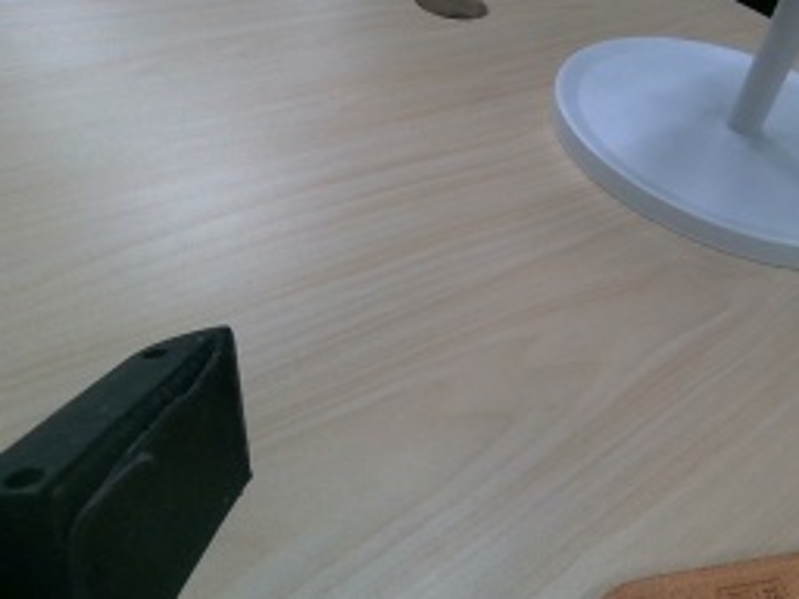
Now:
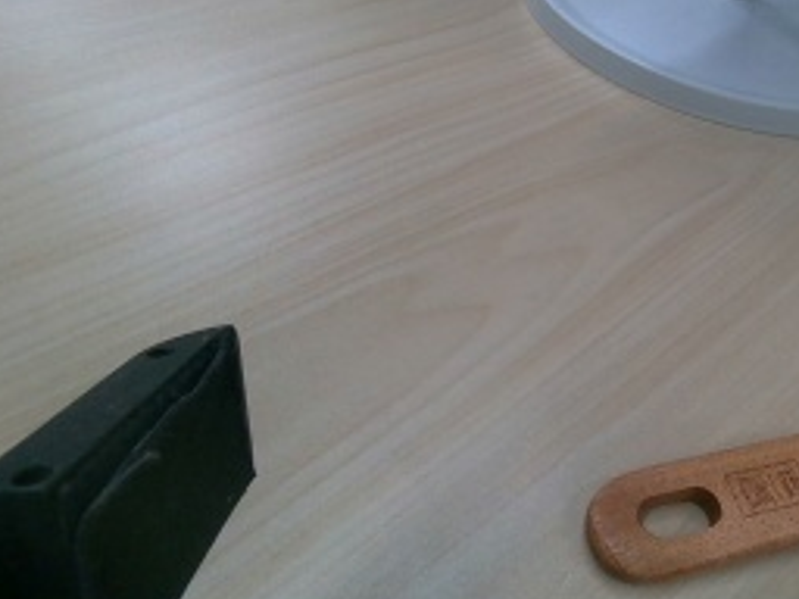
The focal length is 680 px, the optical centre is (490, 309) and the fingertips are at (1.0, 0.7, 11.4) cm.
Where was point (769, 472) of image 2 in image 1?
[756, 589]
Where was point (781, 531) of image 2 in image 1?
out of view
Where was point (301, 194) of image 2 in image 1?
[344, 298]
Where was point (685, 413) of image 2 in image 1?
[683, 527]
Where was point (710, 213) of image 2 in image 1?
[710, 337]
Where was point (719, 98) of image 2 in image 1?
[720, 227]
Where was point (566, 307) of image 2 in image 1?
[580, 419]
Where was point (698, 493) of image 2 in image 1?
out of view
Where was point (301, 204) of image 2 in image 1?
[343, 307]
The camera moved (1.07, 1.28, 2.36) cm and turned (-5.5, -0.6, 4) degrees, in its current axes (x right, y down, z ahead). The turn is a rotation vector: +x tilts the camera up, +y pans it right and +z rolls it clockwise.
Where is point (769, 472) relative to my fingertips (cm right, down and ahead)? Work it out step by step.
In image 1: (756, 589)
Lens distortion: small
With the camera's turn undone = (756, 589) rotated by (5.5, 0.6, -4) degrees = (772, 498)
Parallax in y = 498 - 472 = 26 px
Pixels from centre = 498 - 309 = 189 px
Depth = (focal length * move down - pixels from centre * move ahead) / parallax = (680 * 1.28 - 189 * 2.36) / 26 = (870.4 - 446.04) / 26 = 424.36 / 26 = 16.3 cm
Right of the camera = (x - centre x) * depth / focal length = (769 - 490) * 16.3 / 680 = 6.7 cm
Down from the camera = (y - centre y) * depth / focal length = (472 - 309) * 16.3 / 680 = 3.9 cm
Offset = (right, down, depth) - fingertips = (6.7, 3.9, 16.3) - (1.0, 0.7, 11.4) = (5.7, 3.2, 4.9) cm
Between the fingers? no
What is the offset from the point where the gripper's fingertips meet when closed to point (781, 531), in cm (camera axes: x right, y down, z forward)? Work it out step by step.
In image 1: out of view, so can't triangulate
Depth ~ 15.2 cm
Right of the camera = (x - centre x) * depth / focal length = (781 - 490) * 15.2 / 680 = 6.5 cm
Down from the camera = (y - centre y) * depth / focal length = (531 - 309) * 15.2 / 680 = 5.0 cm
Offset = (right, down, depth) - fingertips = (6.5, 5.0, 15.2) - (1.0, 0.7, 11.4) = (5.5, 4.3, 3.8) cm
Between the fingers? no
